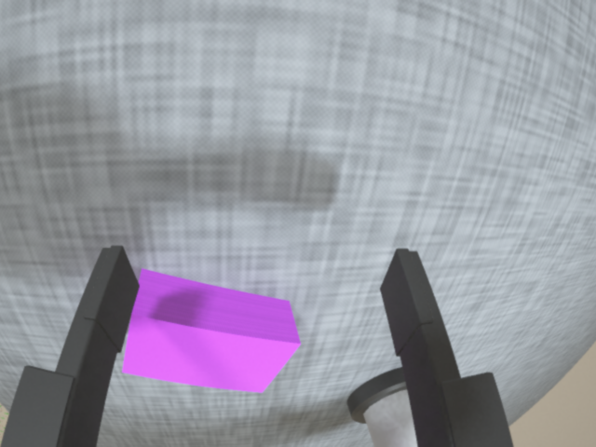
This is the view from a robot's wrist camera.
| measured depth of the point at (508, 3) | 5 in |
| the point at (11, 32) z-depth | 3 in |
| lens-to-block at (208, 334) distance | 6 in |
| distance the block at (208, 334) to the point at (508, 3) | 9 in |
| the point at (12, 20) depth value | 3 in |
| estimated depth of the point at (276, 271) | 7 in |
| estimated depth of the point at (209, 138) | 5 in |
